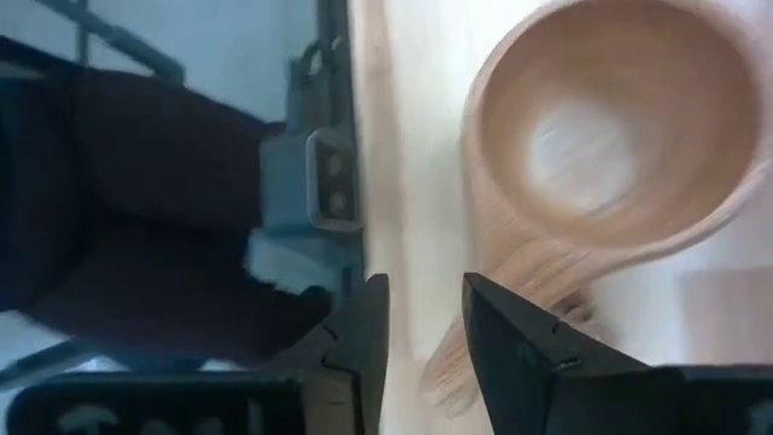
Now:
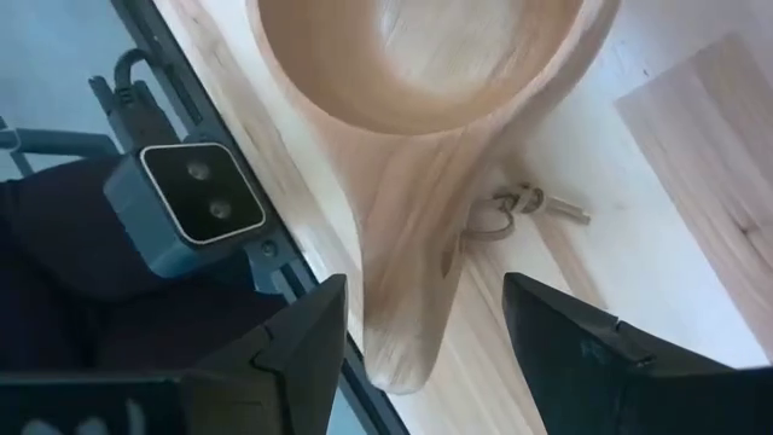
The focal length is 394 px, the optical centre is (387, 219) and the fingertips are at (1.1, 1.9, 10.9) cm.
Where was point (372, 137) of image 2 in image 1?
[519, 221]
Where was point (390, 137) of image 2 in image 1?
[533, 228]
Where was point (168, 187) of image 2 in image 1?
[315, 169]
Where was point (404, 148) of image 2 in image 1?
[540, 240]
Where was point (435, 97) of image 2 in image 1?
[548, 203]
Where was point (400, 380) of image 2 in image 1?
[448, 403]
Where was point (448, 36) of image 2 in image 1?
[579, 163]
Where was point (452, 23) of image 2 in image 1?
[587, 156]
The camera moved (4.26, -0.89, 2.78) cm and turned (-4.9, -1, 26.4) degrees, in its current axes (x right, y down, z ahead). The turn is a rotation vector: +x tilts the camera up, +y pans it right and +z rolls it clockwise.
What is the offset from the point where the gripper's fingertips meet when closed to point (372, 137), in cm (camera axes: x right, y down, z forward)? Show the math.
Same point in image 1: (519, 221)
Lens distortion: small
With the camera's turn undone = (519, 221) rotated by (4.9, 1, -26.4) degrees = (507, 127)
Shift in x = 507 - 372 = 135 px
Pixels from centre = 507 - 387 = 120 px
Depth = (focal length * move right - pixels from centre * move ahead) / shift = (394 * 4.26 - 120 * 2.78) / 135 = (1678.44 - 333.6) / 135 = 1344.84 / 135 = 10.0 cm
Right of the camera = (x - centre x) * depth / focal length = (372 - 387) * 10.0 / 394 = -0.4 cm
Down from the camera = (y - centre y) * depth / focal length = (137 - 219) * 10.0 / 394 = -2.1 cm
From the fingertips = (right, down, depth) - fingertips = (-0.4, -2.1, 10.0) - (1.1, 1.9, 10.9) = (-1.5, -4.0, -0.9) cm
If I closed now, would that point be between the fingertips? no
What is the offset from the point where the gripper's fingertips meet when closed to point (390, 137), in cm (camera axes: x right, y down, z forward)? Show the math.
Same point in image 1: (533, 228)
Lens distortion: small
With the camera's turn undone = (533, 228) rotated by (4.9, 1, -26.4) degrees = (523, 127)
Shift in x = 523 - 390 = 133 px
Pixels from centre = 523 - 387 = 136 px
Depth = (focal length * move right - pixels from centre * move ahead) / shift = (394 * 4.26 - 136 * 2.78) / 133 = (1678.44 - 378.08) / 133 = 1300.36 / 133 = 9.8 cm
Right of the camera = (x - centre x) * depth / focal length = (390 - 387) * 9.8 / 394 = 0.1 cm
Down from the camera = (y - centre y) * depth / focal length = (137 - 219) * 9.8 / 394 = -2.0 cm
From the fingertips = (right, down, depth) - fingertips = (0.1, -2.0, 9.8) - (1.1, 1.9, 10.9) = (-1.0, -3.9, -1.1) cm
If I closed now, would that point be between the fingertips? no
